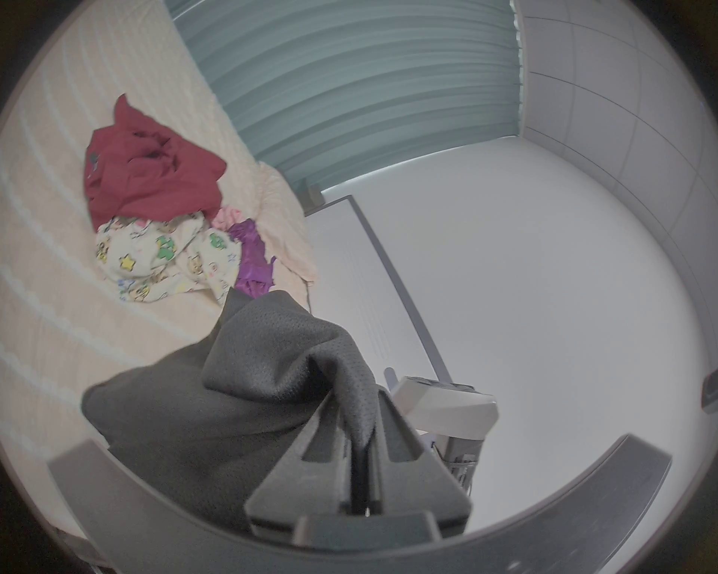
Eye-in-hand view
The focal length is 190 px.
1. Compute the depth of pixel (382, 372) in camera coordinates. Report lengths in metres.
0.642 metres
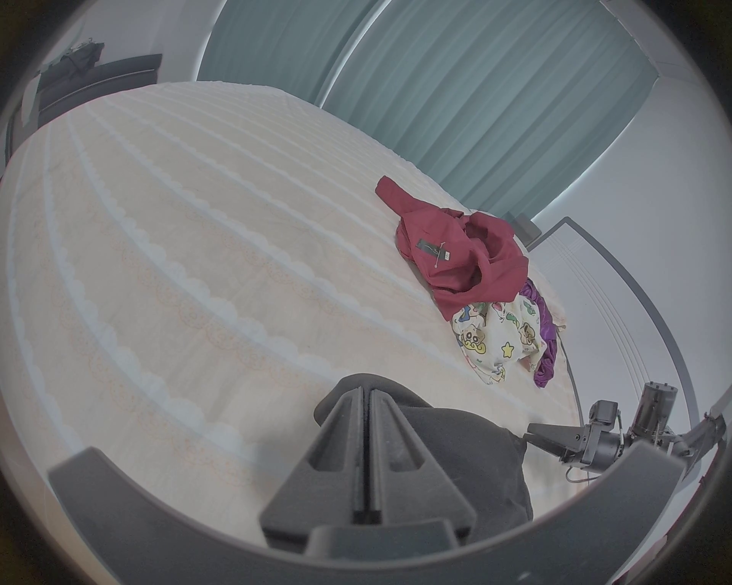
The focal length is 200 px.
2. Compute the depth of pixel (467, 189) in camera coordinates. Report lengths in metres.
1.251 metres
